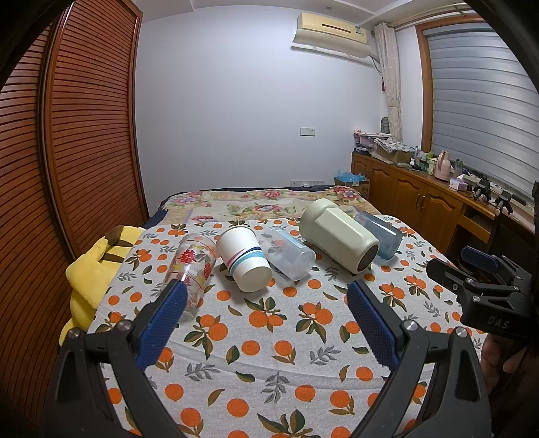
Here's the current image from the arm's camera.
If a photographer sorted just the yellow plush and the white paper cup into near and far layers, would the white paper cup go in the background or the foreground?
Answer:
the foreground
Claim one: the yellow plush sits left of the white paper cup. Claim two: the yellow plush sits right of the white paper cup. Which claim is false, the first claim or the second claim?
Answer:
the second claim
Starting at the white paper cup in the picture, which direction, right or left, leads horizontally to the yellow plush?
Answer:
left
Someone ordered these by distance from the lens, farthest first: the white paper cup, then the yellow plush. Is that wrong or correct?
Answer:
wrong
